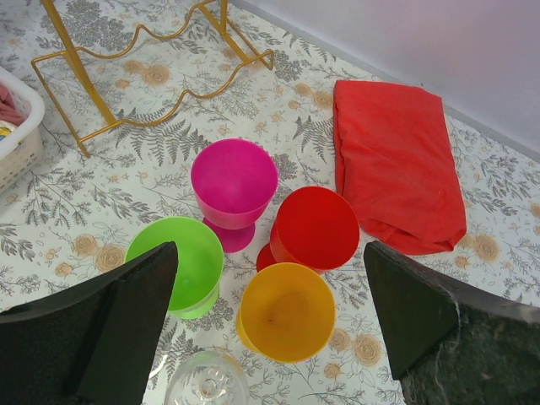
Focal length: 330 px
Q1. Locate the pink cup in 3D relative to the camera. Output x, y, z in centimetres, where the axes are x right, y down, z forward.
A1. (-4.5, -3.8, 37.7)

